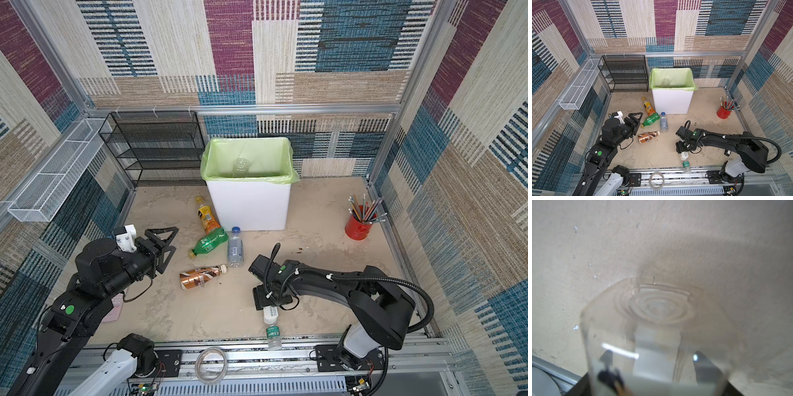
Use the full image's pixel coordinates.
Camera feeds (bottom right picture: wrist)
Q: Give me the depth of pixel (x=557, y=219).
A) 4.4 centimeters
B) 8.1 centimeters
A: B
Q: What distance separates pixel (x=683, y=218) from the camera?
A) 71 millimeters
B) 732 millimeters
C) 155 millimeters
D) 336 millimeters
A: A
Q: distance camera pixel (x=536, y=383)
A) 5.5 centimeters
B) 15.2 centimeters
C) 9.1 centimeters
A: B
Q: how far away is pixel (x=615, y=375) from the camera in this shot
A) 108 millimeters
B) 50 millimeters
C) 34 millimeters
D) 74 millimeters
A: A
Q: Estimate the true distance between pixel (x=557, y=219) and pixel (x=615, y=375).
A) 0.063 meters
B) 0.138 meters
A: B
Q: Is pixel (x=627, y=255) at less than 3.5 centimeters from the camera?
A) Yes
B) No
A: B
